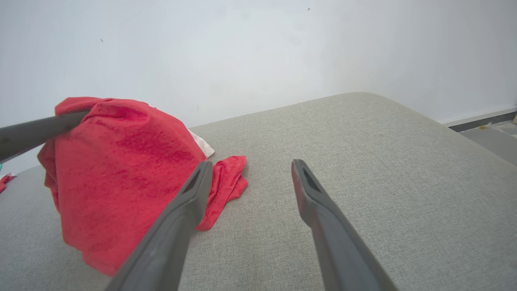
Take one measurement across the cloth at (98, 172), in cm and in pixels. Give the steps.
Real size ≈ 14.1 cm
Edges: (61, 220), (151, 107)
Size in the image = sqrt((151 - 61)^2 + (220 - 107)^2) = 144 px
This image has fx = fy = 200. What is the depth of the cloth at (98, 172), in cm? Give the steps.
Depth = focal length * real size / size in the image = 200 * 14.1 / 144 = 19.6 cm
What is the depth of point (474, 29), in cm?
57.6
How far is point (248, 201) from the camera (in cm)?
25.2
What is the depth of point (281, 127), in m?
0.390
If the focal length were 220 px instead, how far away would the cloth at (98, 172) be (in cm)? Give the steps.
Depth = focal length * real size / size in the image = 220 * 14.1 / 144 = 21.5 cm
